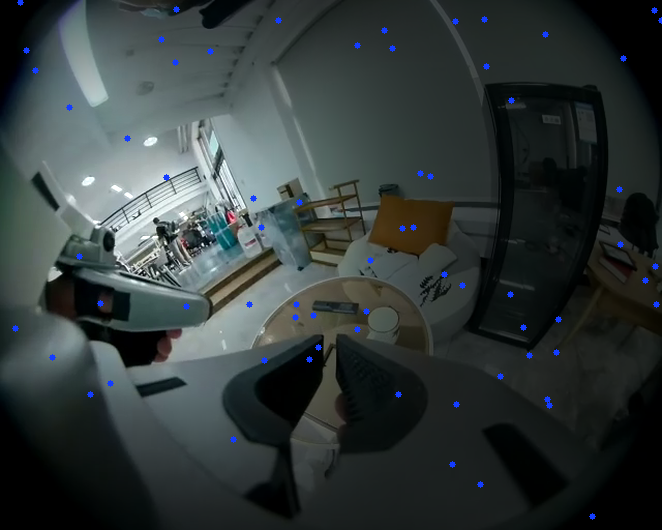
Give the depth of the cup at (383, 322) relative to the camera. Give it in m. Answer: 0.33 m
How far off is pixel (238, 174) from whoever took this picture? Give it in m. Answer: 2.57 m
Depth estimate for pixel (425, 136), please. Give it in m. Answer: 0.85 m
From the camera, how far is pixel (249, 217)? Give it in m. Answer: 2.42 m
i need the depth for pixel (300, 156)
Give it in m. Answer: 1.56 m
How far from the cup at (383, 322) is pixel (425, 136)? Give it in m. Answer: 1.28 m
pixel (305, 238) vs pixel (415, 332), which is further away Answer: pixel (305, 238)
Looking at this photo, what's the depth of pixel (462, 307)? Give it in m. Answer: 0.56 m
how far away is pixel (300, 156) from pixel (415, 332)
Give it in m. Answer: 1.90 m
